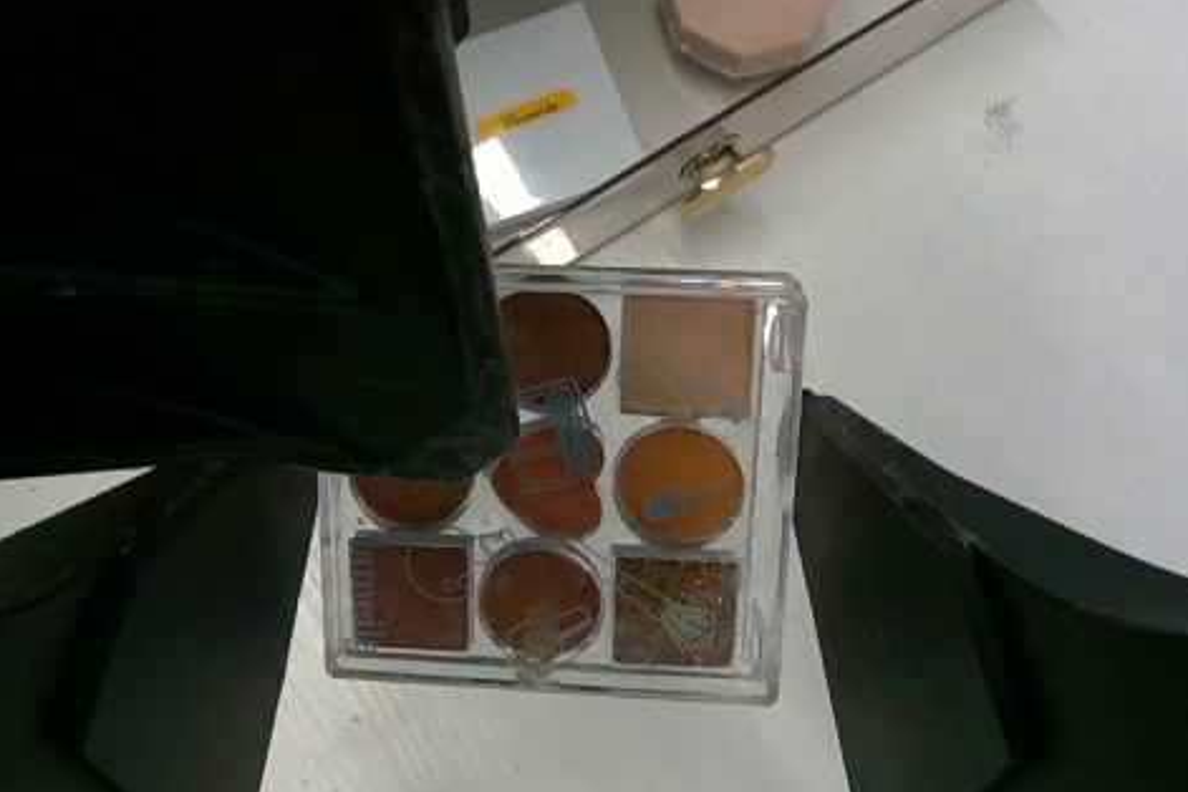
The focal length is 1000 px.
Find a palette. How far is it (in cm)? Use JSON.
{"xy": [606, 563], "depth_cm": 14.9}
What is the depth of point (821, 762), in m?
0.340
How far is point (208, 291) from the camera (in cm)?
7.5
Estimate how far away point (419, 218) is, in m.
0.074
